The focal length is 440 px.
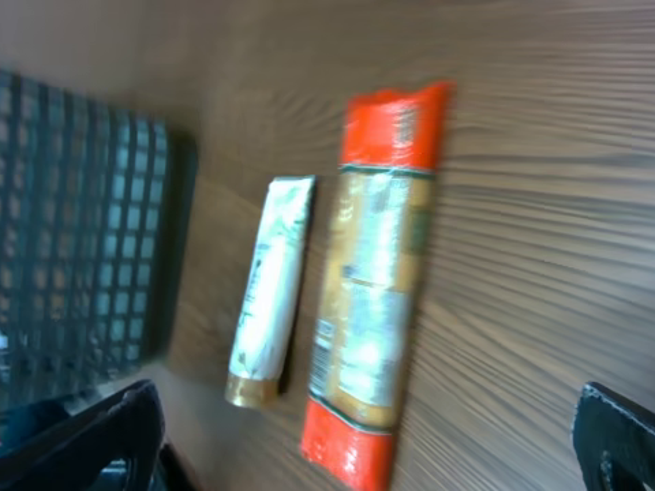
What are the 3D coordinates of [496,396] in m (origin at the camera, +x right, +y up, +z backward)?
(0.104, -0.093, -0.265)

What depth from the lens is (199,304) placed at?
1.887 ft

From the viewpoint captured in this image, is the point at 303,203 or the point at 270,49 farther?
the point at 270,49

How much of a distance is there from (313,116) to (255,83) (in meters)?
0.12

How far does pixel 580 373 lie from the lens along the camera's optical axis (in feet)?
0.75

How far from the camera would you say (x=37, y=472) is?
6.4cm

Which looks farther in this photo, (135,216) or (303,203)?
(135,216)

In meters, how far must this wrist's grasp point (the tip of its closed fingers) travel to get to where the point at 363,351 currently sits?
0.22

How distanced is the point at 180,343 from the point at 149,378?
12.3 cm

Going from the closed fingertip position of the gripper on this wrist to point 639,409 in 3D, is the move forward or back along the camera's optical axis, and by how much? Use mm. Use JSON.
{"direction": "back", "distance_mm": 21}

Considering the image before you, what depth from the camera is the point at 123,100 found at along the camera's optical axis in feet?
2.89

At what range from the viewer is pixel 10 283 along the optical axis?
50.2 cm

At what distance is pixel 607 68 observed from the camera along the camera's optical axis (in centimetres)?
22.7

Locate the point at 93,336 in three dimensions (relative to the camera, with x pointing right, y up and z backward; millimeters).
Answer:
(-288, -112, -573)

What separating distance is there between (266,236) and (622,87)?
304 millimetres

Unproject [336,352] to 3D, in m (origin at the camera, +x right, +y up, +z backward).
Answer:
(0.007, -0.080, -0.331)

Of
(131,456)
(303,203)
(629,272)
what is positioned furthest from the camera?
(303,203)

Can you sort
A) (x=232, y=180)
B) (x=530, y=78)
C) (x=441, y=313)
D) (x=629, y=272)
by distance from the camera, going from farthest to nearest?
(x=232, y=180) → (x=441, y=313) → (x=530, y=78) → (x=629, y=272)

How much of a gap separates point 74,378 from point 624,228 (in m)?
0.61

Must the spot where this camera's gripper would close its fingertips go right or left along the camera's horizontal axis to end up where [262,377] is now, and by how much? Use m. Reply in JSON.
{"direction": "left", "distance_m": 0.065}

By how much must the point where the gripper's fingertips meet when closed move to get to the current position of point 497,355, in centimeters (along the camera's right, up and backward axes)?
(9.7, -3.4, -17.2)

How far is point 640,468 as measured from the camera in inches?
2.70

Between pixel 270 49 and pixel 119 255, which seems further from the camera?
pixel 119 255

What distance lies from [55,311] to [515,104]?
53.5 centimetres

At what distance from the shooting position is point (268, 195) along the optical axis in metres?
0.45

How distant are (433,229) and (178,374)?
1.472 feet

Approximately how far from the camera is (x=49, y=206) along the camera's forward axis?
508 millimetres
